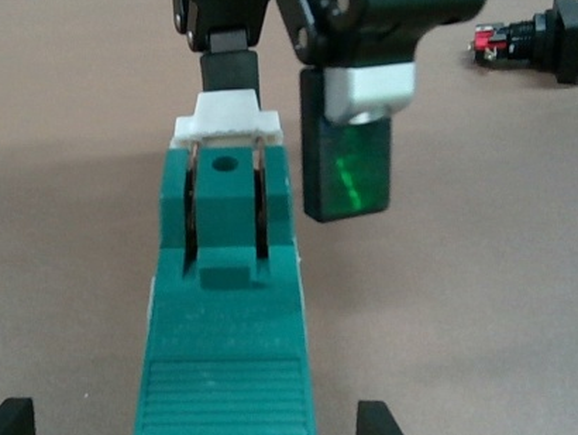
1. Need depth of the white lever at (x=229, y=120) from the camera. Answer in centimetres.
About 19.2 centimetres
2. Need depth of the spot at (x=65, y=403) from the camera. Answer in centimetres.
About 16.0 centimetres
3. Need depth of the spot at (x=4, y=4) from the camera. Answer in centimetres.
About 42.9 centimetres
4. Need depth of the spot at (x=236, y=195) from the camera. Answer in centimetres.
About 16.3 centimetres
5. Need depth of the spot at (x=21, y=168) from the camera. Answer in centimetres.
About 25.3 centimetres
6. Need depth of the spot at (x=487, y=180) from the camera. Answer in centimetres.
About 25.3 centimetres
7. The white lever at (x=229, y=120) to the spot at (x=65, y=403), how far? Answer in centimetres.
About 10.7 centimetres
